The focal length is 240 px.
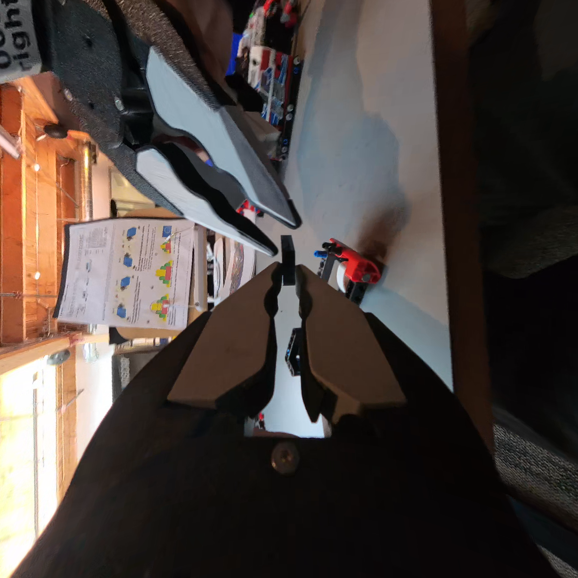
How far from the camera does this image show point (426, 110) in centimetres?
12.9

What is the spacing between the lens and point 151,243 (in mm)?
626

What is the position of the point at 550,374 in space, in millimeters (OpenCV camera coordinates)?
(172, 56, 160)

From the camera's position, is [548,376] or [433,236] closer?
[433,236]

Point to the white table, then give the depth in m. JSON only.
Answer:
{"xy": [359, 125], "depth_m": 0.176}

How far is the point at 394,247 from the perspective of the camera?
0.493 feet

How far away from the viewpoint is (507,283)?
0.610ft

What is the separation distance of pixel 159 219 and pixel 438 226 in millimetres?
672

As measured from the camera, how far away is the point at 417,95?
0.440 feet

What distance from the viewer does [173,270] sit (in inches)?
24.06

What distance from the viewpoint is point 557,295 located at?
15.9 centimetres

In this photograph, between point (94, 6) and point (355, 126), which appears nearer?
point (94, 6)

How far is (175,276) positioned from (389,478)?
0.642 metres

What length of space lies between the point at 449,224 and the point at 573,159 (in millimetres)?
106

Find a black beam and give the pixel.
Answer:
(294,350)

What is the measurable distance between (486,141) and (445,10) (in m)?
0.087

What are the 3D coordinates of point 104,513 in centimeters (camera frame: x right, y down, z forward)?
(-3.3, 3.9, 4.3)

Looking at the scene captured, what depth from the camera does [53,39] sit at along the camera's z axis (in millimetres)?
123

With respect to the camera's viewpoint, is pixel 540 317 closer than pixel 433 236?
No

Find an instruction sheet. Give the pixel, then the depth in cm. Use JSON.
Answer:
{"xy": [125, 272], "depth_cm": 62.6}
